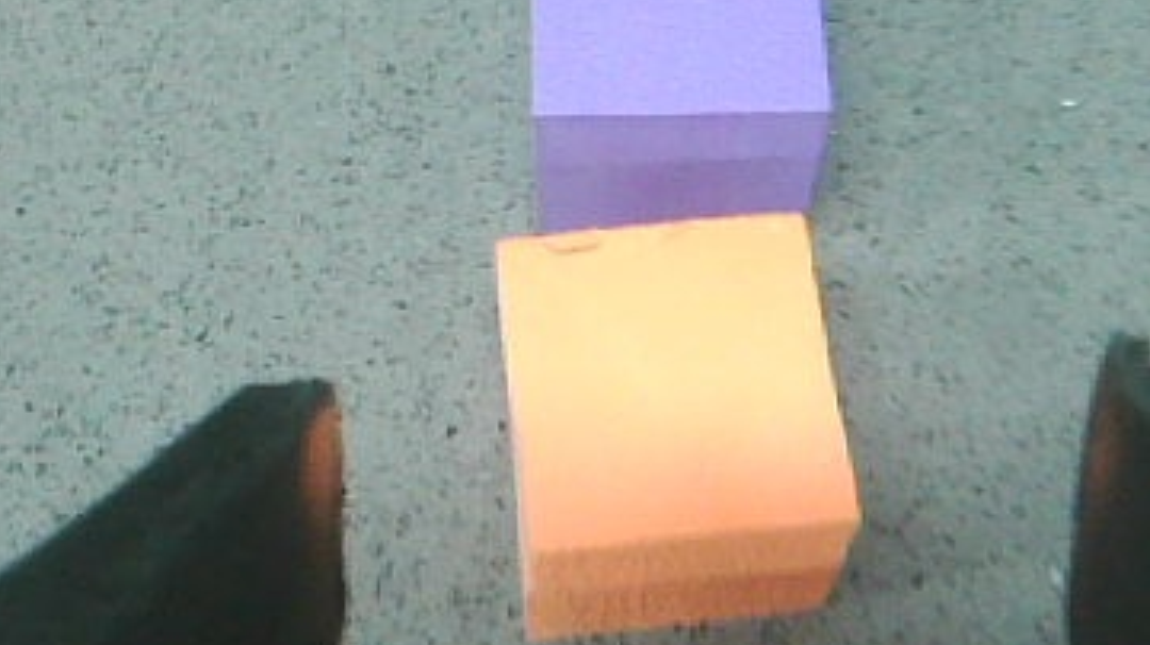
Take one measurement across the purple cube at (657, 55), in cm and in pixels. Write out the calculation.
Actual size ≈ 5.9 cm
Endpoints: (533, 57), (824, 53)
Size in the image = √((824 - 533)² + (57 - 53)²) = 291 px
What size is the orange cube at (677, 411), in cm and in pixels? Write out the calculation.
Actual size ≈ 7.7 cm
Endpoints: (658, 223), (698, 620)
Size in the image = √((698 - 658)² + (620 - 223)²) = 399 px
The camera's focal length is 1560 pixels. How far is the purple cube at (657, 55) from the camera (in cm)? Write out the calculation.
Depth = focal length × actual size / size in the image = 1560 × 5.9 / 291 = 31.6 cm
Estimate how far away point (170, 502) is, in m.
0.091
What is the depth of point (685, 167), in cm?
32.7
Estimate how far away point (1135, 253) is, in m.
0.367
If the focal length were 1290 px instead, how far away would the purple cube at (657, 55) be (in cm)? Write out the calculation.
Depth = focal length × actual size / size in the image = 1290 × 5.9 / 291 = 26.2 cm
